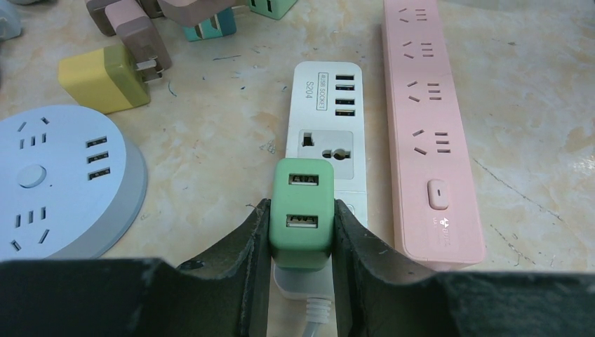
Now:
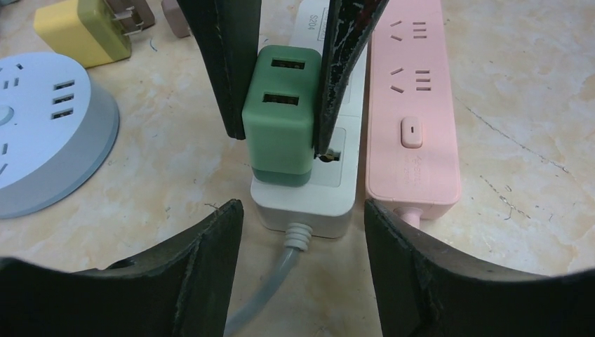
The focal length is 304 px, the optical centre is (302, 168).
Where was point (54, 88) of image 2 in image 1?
[86, 145]
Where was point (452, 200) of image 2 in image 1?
[479, 259]
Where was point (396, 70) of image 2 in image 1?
[417, 132]
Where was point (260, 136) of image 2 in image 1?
moved
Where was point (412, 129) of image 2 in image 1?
[438, 192]
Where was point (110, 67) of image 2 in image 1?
[130, 113]
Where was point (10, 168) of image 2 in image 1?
[52, 233]
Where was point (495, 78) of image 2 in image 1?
[496, 131]
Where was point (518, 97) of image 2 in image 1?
[516, 149]
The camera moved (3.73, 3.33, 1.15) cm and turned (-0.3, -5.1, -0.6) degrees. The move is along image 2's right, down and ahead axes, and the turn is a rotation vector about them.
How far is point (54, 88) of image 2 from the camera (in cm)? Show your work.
In image 1: (86, 145)
Lens distortion: small
Without the rotation = (86, 145) rotated by (0.3, 5.1, 0.6) degrees = (125, 143)
Disparity in x = 125 - 54 = 71 px
Pixels from centre = 125 - 302 = -177 px
Depth = (focal length · move right - pixels from centre · move ahead) / disparity = (304 · 3.73 - (-177) · 1.15) / 71 = (1133.92 - (-203.55)) / 71 = 1337.47 / 71 = 18.8 cm
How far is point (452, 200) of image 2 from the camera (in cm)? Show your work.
In image 1: (479, 259)
Lens distortion: small
Without the rotation = (479, 259) rotated by (0.3, 5.1, 0.6) degrees = (516, 265)
Disparity in y = 265 - 200 = 65 px
Pixels from centre = 265 - 168 = 97 px
Depth = (focal length · move down - pixels from centre · move ahead) / disparity = (304 · 3.33 - 97 · 1.15) / 65 = (1012.32 - 111.55) / 65 = 900.77 / 65 = 13.9 cm
